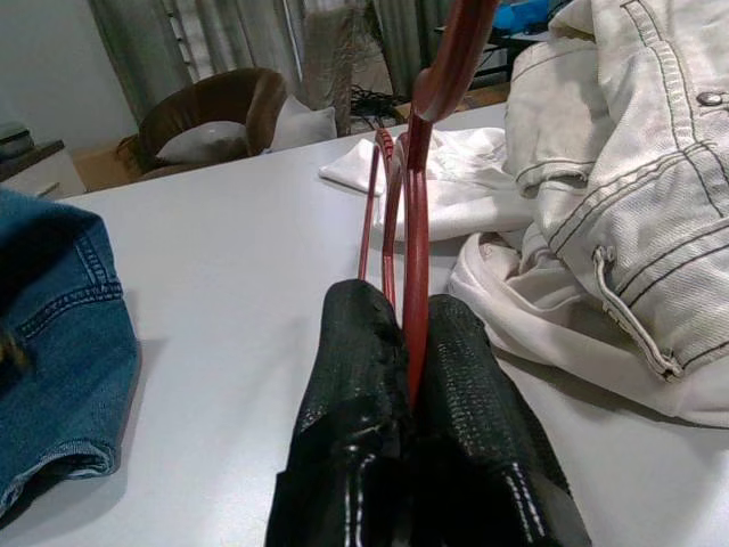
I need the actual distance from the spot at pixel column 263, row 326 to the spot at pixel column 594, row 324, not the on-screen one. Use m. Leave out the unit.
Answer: 0.192
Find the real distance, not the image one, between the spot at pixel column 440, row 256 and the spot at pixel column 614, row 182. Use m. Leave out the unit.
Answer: 0.166
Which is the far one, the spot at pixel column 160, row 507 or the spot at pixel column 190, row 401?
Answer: spot at pixel column 190, row 401
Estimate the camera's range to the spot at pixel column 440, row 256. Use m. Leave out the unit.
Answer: 0.331
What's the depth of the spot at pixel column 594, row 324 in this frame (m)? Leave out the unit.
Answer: 0.206
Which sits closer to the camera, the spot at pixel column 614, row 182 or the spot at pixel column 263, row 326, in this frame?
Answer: spot at pixel column 614, row 182
